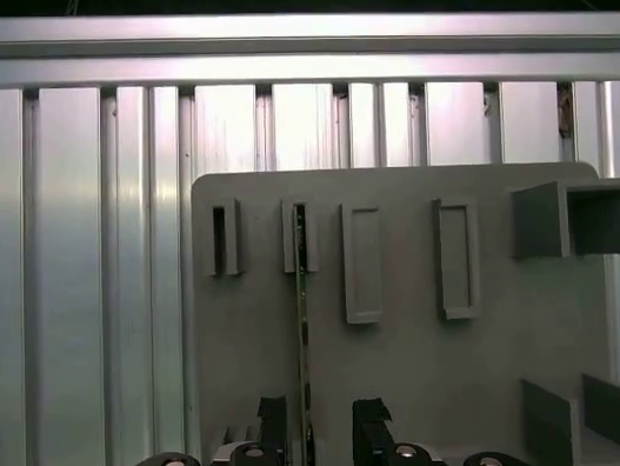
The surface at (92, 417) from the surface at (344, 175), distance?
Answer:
6.9 inches
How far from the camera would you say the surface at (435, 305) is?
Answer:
9.2 inches
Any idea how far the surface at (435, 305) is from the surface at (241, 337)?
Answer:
3.8 inches
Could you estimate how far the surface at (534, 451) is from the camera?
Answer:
8.9 inches
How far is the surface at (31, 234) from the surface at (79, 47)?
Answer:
3.9 inches
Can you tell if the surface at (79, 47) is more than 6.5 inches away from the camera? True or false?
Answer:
True
